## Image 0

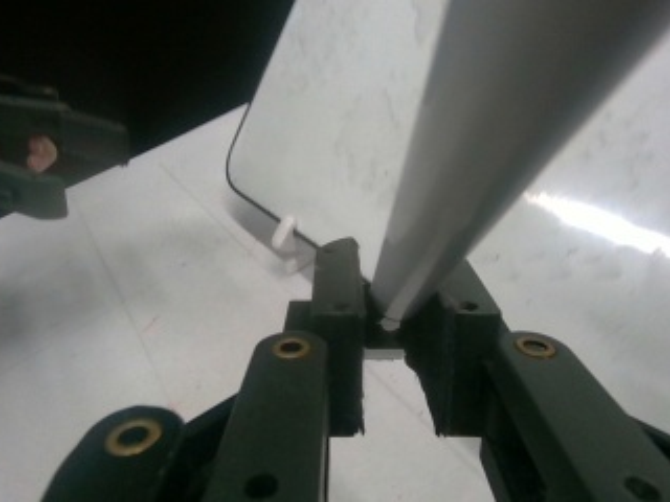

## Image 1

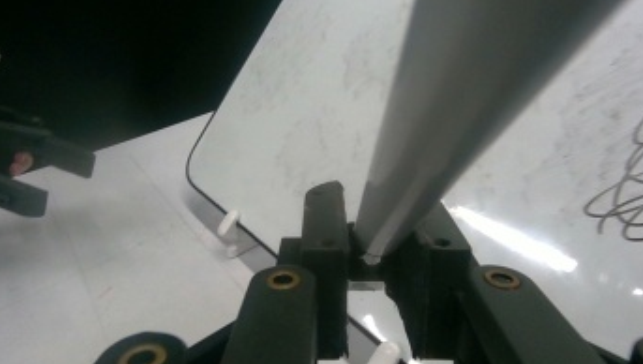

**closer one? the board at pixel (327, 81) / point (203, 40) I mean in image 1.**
The board at pixel (327, 81).

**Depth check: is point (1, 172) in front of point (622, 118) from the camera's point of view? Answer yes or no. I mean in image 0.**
No.

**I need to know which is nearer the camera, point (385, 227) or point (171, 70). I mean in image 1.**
Point (385, 227).

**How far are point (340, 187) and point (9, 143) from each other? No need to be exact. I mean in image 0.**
20 centimeters.

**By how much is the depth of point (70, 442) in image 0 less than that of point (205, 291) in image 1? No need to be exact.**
6 centimeters.

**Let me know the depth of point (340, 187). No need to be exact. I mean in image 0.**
27 centimeters.

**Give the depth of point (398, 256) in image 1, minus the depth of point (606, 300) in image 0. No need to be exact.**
-7 centimeters.

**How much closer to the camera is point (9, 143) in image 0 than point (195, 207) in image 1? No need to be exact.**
13 centimeters.

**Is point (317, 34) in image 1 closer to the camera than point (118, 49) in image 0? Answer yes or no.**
Yes.

